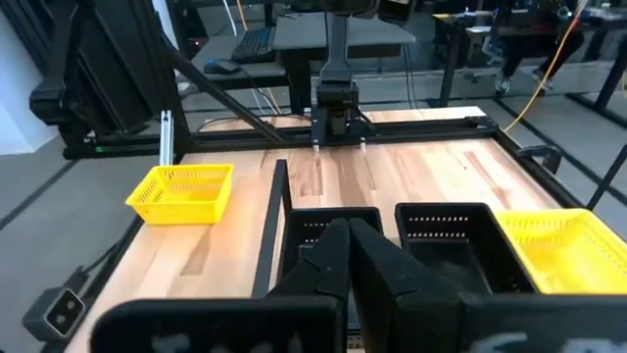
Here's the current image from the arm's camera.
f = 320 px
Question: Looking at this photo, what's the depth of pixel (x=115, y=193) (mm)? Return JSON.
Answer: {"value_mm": 2193}

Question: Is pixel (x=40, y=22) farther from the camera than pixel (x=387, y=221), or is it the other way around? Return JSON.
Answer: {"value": "pixel (x=40, y=22)"}

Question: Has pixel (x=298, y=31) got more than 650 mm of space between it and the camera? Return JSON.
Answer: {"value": true}

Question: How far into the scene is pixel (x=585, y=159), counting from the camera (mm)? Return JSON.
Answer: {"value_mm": 2304}

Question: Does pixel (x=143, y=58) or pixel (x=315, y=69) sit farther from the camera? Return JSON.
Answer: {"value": "pixel (x=315, y=69)"}

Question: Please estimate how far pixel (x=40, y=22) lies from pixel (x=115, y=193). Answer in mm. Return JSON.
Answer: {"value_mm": 1475}

